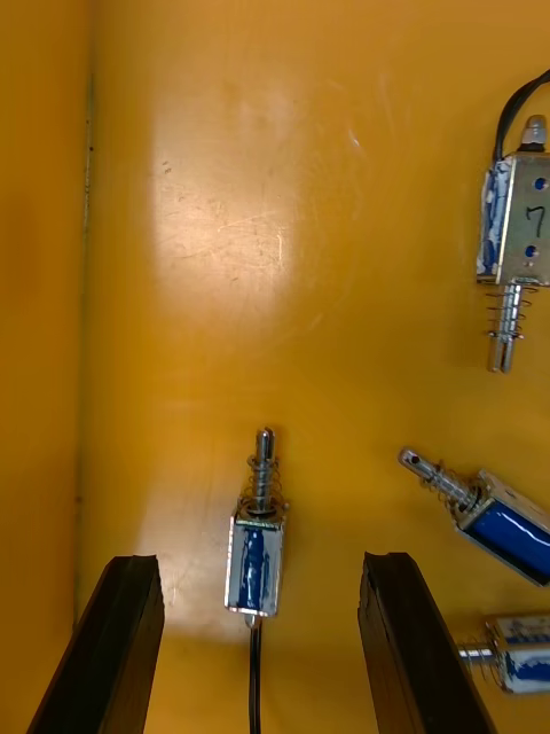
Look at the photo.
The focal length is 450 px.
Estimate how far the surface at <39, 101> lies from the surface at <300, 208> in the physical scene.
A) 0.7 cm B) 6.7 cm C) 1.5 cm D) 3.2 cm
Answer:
B) 6.7 cm
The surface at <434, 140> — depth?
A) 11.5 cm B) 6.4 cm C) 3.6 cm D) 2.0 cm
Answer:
A) 11.5 cm
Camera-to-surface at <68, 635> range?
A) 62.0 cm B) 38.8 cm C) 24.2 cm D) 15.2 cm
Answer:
D) 15.2 cm
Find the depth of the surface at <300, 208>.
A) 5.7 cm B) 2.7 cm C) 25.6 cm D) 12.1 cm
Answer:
D) 12.1 cm
